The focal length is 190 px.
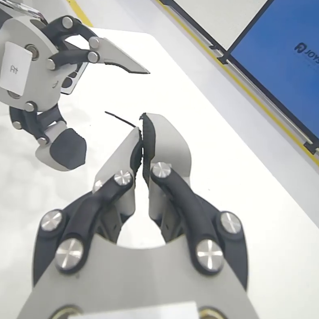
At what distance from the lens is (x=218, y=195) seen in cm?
40.2

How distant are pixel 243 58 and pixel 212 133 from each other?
81.77 inches

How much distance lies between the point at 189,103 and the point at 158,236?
0.347m

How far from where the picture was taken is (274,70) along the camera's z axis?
188.6 centimetres

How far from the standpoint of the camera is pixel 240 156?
19.21 inches

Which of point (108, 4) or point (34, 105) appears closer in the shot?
point (34, 105)

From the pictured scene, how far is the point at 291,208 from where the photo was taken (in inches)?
18.93

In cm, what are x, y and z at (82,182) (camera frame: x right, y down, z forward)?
(-12.0, 3.5, 28.8)

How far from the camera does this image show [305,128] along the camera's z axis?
1931 mm

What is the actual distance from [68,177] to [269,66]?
7.614 ft

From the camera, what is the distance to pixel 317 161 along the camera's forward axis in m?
1.908

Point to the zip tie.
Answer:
(120, 119)

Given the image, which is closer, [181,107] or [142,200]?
[142,200]

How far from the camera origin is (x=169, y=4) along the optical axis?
230.1cm

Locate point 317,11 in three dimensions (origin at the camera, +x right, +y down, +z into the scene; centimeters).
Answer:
(137.2, -128.6, 149.2)

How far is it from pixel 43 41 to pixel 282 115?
240.0 cm

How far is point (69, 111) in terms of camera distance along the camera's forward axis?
328 mm
